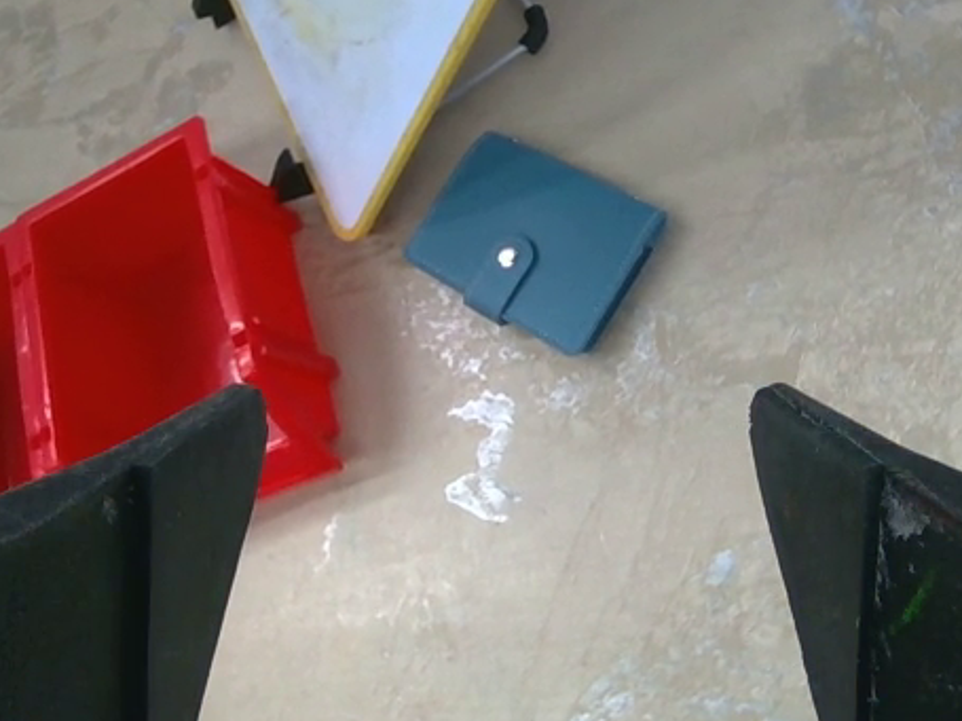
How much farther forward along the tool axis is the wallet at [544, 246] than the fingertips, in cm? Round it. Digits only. 18
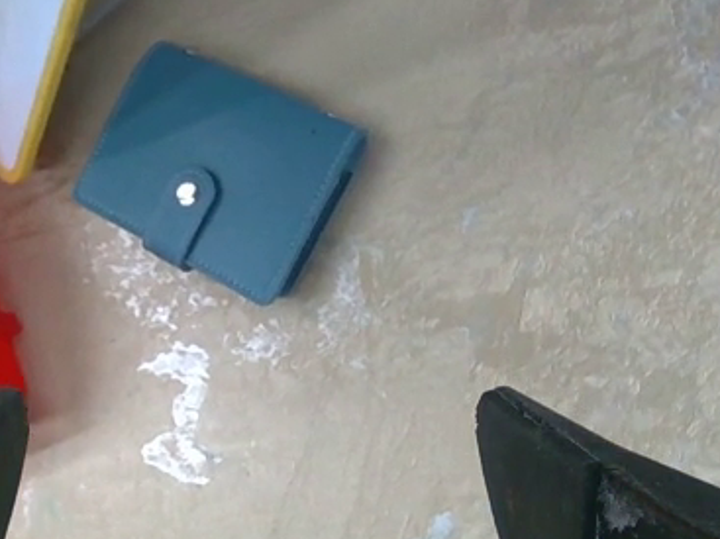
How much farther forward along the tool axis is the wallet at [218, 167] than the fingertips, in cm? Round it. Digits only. 16
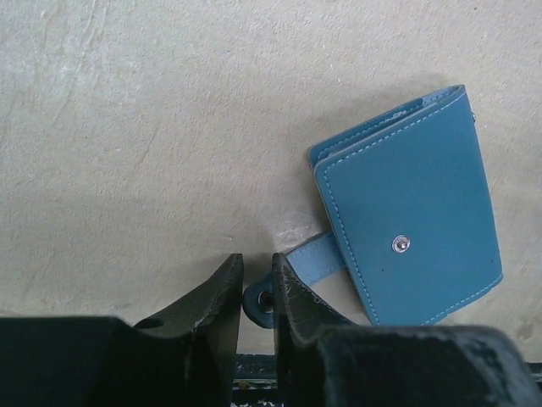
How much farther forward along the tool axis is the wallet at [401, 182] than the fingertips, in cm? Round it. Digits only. 2
